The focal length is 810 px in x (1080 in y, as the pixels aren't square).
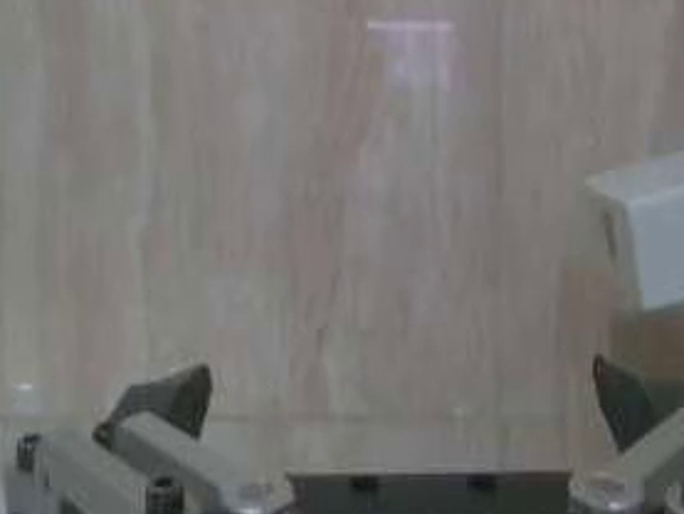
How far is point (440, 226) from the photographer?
18.14 inches

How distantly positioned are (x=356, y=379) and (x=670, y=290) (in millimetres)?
204

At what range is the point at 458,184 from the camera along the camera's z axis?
0.460 metres

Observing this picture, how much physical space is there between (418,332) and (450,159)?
3.04 inches

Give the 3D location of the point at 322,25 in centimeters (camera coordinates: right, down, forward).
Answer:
(-1.2, -10.3, 46.2)

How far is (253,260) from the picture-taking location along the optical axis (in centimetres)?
46.5

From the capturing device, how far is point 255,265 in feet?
1.525

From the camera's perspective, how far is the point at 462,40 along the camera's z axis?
0.459 meters

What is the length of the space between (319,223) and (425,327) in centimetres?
7.6

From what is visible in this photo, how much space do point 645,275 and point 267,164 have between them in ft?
0.761

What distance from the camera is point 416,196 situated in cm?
46.1

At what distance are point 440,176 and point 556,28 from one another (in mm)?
96

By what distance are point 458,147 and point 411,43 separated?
2.11 inches

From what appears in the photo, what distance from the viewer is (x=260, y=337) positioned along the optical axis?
1.526ft

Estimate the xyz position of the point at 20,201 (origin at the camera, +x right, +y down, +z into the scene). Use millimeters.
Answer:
(-187, -25, 468)

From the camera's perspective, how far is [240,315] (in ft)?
1.527

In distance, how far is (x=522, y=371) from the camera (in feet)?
1.509

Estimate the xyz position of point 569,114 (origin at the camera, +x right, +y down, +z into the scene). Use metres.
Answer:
(0.134, -0.063, 0.457)
